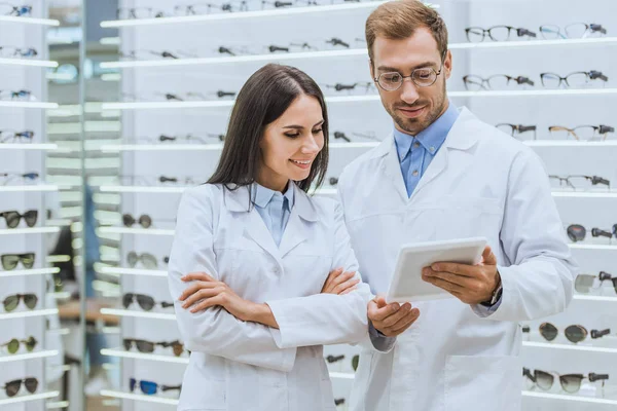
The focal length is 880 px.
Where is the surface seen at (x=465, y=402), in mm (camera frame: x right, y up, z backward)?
(438, -550, -2447)

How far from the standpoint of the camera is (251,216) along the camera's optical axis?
8.00ft

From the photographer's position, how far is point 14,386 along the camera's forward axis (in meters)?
5.04

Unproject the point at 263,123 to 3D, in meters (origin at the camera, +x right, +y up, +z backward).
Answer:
(-0.12, 0.23, -2.43)

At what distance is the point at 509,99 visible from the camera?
186 inches

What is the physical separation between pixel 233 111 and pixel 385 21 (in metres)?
0.51

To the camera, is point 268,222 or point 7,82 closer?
point 268,222

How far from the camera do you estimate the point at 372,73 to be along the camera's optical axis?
2.59 meters

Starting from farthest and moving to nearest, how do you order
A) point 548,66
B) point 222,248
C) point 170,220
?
1. point 170,220
2. point 548,66
3. point 222,248

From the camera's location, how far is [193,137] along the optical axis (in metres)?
5.40

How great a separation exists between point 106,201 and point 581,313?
283cm

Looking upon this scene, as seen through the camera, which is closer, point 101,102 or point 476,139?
point 476,139

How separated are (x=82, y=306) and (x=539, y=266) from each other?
3569 millimetres

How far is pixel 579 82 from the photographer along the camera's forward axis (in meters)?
4.52

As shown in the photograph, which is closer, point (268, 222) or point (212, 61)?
point (268, 222)

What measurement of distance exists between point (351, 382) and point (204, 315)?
2.71m

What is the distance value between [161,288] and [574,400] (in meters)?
2.62

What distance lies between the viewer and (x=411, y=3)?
8.33 ft

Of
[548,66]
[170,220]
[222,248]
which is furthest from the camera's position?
[170,220]

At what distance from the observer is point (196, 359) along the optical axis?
2412 mm

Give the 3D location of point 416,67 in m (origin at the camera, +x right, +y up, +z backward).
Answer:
(0.31, 0.39, -2.47)

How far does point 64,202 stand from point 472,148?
328 centimetres

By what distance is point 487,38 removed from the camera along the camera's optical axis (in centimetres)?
463
